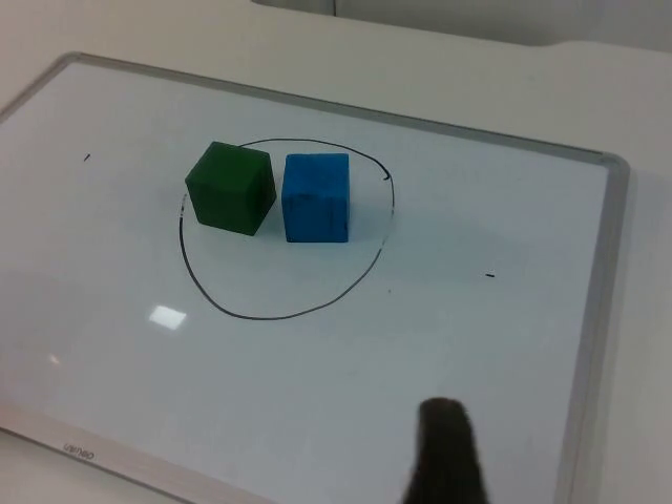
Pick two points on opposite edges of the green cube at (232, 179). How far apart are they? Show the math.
Physical size ≈ 6.6 cm
Edge pixels: (222, 228), (240, 147)
Size in pixels = sqrt((240 - 222)^2 + (228 - 147)^2) = 83 px
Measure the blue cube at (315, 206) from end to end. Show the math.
Physical size ≈ 6.8 cm
Edge pixels: (315, 154), (315, 242)
Size in pixels = 242 - 154 = 88 px
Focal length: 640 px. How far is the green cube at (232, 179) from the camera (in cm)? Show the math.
Depth = focal length * physical size / size in pixels = 640 * 6.6 / 83 = 50.9 cm
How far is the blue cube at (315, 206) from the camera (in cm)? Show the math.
Depth = focal length * physical size / size in pixels = 640 * 6.8 / 88 = 49.5 cm
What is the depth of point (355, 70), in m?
0.684
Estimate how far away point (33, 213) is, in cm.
54.8
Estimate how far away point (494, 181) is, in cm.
55.6
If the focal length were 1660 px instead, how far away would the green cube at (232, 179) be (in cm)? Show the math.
Depth = focal length * physical size / size in pixels = 1660 * 6.6 / 83 = 132.0 cm
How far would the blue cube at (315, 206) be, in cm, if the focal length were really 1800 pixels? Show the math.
Depth = focal length * physical size / size in pixels = 1800 * 6.8 / 88 = 139.1 cm
